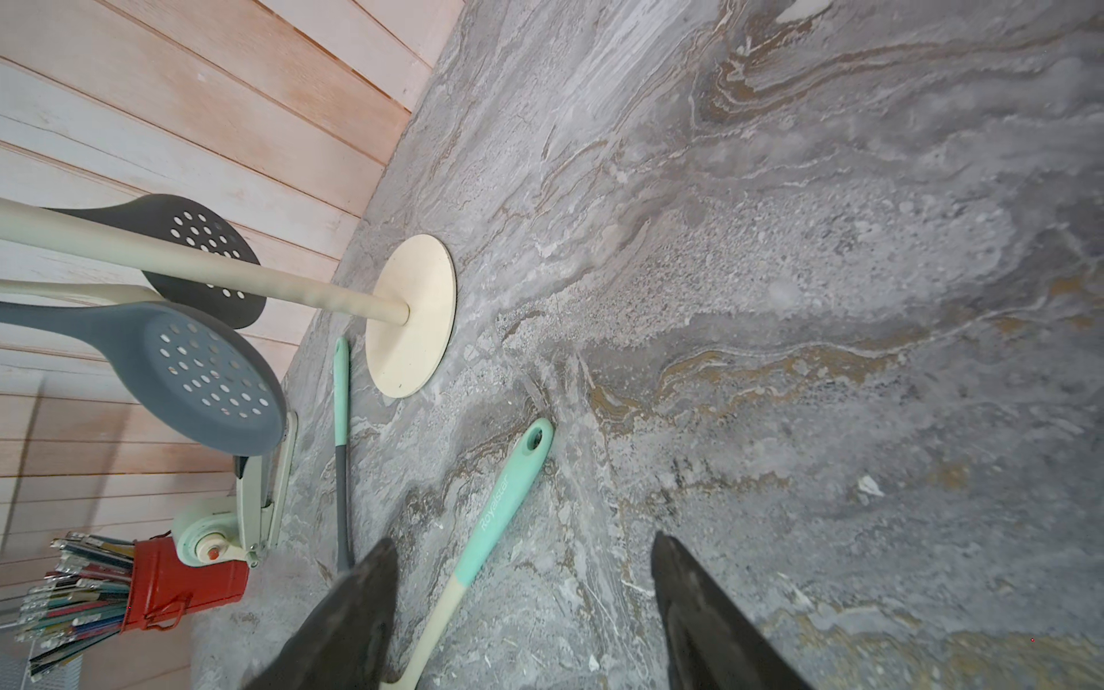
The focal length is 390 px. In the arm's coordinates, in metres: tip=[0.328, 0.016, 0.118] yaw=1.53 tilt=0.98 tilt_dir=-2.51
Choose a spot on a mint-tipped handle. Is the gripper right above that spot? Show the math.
Mint-tipped handle: pixel (531, 451)
Going straight down, the gripper lands at: (691, 510)
Error right in the picture ≈ -0.085 m
Error up in the picture ≈ 0.022 m
Picture right, in the arm's axes = (cos(yaw), sin(yaw)) = (cos(1.53), sin(1.53)) = (0.041, 0.999)
Picture up, in the arm's axes = (-sin(yaw), cos(yaw)) = (-0.999, 0.041)
Move = error right × picture right + error up × picture up = -0.085 × (0.041, 0.999) + 0.022 × (-0.999, 0.041) = (-0.025, -0.084) m
Target = tip + move = (0.328, 0.016) + (-0.025, -0.084) = (0.303, -0.068) m
Distance to move = √((-0.025)² + (-0.084)²) = 0.088 m
Lined up (within 0.02 m)? 0.088 ≥ 0.02, so no
